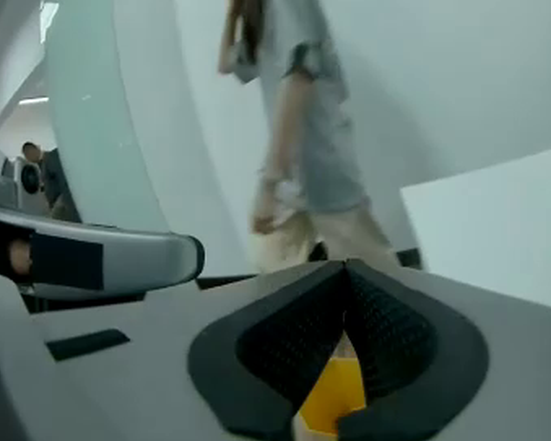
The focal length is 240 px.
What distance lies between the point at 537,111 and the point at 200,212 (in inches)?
74.79

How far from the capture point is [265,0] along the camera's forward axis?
41.8 cm

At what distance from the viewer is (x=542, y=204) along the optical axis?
223mm

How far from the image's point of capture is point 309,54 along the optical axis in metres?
0.39

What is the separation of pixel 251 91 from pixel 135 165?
60.1 cm

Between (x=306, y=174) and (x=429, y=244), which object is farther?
(x=306, y=174)

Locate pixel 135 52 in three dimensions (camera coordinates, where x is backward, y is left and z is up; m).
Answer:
(-1.168, 0.864, 0.857)

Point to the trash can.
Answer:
(332,384)

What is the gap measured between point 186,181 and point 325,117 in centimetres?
109.9

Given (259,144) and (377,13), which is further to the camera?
(259,144)

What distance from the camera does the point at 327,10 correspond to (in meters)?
0.79

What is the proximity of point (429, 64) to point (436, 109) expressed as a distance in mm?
212

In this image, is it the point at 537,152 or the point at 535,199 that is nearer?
the point at 535,199

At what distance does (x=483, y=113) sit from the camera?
2.519 ft

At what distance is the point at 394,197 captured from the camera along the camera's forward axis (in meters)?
1.10

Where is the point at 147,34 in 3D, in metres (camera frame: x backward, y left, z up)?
(-1.097, 0.785, 0.929)

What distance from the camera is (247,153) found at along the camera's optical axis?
4.052ft

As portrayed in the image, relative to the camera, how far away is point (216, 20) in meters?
0.95
